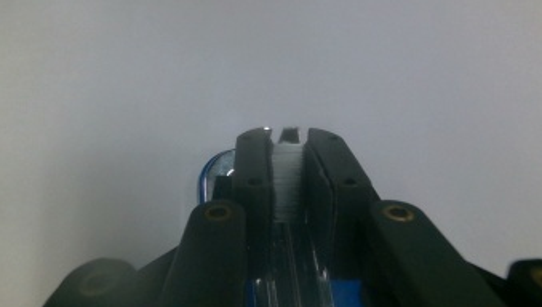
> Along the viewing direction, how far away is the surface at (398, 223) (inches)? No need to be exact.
3 in
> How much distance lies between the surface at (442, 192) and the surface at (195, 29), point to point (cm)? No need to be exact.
14 cm
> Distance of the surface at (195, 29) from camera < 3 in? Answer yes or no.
no
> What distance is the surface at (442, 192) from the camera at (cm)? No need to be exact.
16 cm
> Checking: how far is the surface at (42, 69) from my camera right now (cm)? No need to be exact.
16 cm
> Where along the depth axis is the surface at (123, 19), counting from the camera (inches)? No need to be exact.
7 in
